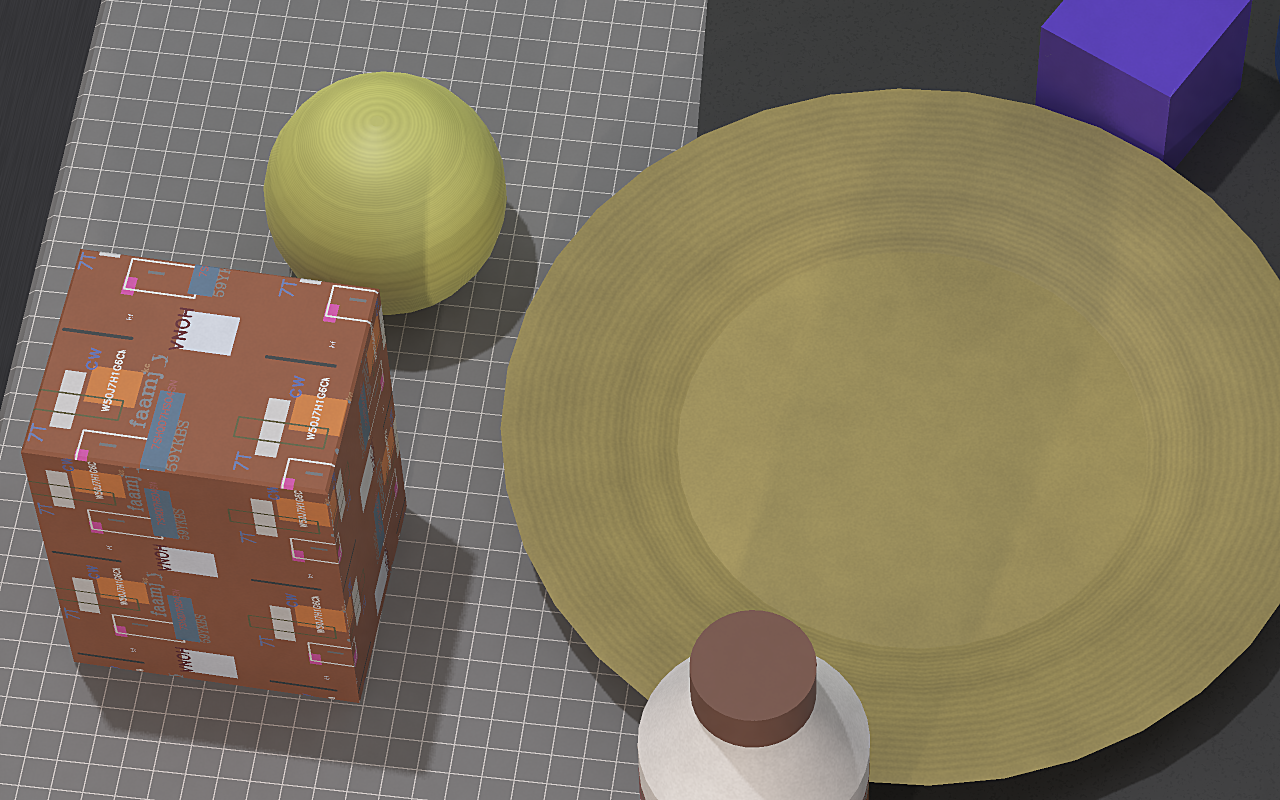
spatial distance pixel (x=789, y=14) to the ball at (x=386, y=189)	0.16 m
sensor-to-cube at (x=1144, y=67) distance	1.30 m
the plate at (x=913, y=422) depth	1.28 m
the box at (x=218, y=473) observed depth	1.16 m
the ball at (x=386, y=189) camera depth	1.26 m
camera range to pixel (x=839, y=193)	1.32 m
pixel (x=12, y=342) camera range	2.03 m
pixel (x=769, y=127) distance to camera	1.32 m
